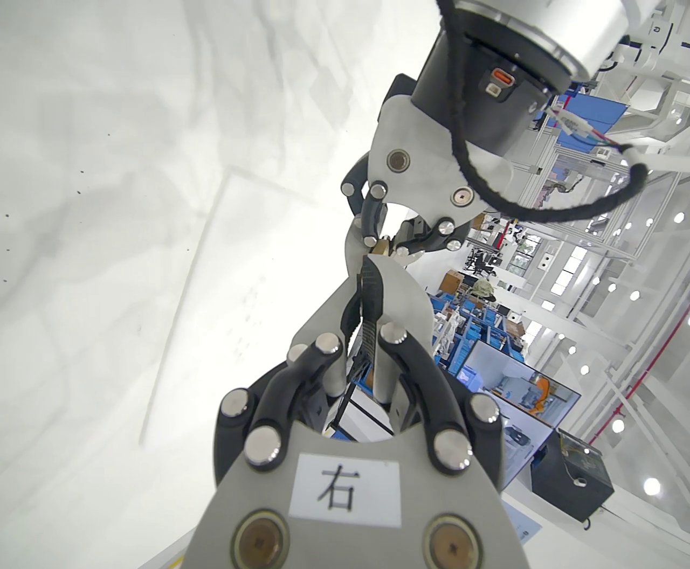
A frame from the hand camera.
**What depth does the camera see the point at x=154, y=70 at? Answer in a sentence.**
Relative to the camera, the point at x=154, y=70 sits at a depth of 5.4 in.

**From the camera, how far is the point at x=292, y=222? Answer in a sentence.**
From the lens, the point at x=292, y=222 is about 11.1 in away.

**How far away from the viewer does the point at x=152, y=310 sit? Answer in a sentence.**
The camera sees the point at x=152, y=310 at a depth of 8.0 in.

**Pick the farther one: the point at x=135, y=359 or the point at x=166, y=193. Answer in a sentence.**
Of the point at x=135, y=359 and the point at x=166, y=193, the one sitting further away is the point at x=135, y=359.

